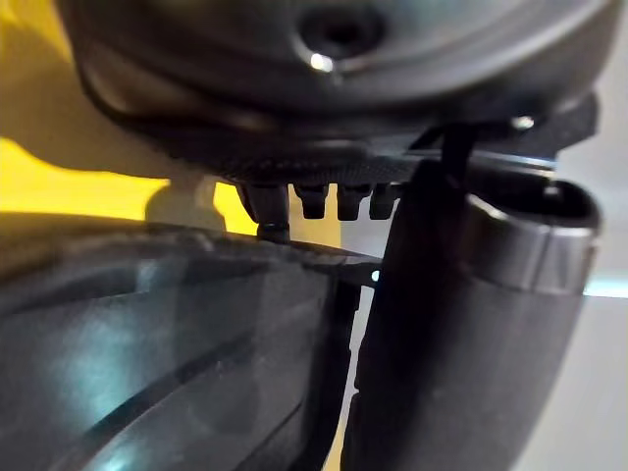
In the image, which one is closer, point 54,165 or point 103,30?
point 103,30

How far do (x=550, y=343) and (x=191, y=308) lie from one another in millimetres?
80

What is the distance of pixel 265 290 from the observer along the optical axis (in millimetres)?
95

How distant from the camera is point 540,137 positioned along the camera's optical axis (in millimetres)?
52

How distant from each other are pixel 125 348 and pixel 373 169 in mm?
72

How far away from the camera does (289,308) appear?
0.345 feet

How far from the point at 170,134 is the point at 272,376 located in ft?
0.272

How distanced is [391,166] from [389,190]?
5.3cm

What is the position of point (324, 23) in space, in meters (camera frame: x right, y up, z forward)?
(0.000, 0.029, 0.038)

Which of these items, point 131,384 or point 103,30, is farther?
point 131,384

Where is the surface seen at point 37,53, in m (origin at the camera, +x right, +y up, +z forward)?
(-0.062, 0.043, 0.060)

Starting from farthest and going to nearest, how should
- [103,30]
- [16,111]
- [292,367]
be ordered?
[292,367]
[16,111]
[103,30]

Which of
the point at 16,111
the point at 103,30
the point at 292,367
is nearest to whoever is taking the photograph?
the point at 103,30

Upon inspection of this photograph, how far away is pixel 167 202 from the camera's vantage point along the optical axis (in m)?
0.094

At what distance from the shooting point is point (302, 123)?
0.050 metres

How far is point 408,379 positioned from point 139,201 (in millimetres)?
87

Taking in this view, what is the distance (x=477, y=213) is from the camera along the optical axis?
0.048 meters

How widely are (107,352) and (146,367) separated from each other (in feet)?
0.034

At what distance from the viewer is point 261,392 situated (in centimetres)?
10.2

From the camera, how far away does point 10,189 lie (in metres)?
0.062

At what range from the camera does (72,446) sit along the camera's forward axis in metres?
0.061

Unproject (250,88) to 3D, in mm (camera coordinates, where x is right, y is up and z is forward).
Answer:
(-11, 24, 44)

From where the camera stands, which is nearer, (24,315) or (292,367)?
(24,315)
